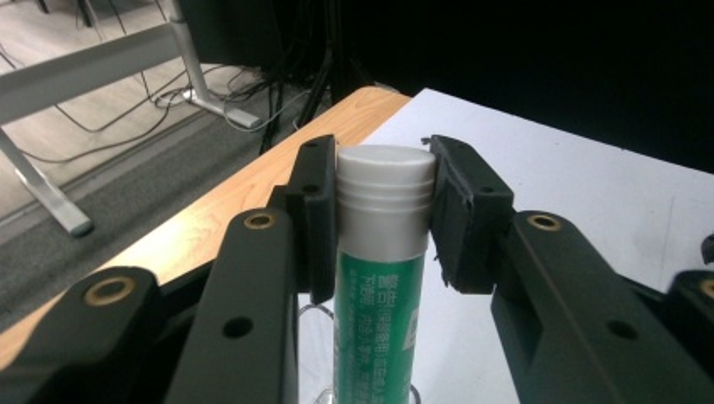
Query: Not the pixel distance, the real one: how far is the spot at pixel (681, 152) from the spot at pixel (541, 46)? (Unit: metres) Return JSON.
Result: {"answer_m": 0.42}
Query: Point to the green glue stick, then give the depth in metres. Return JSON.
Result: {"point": [381, 278], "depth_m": 0.10}
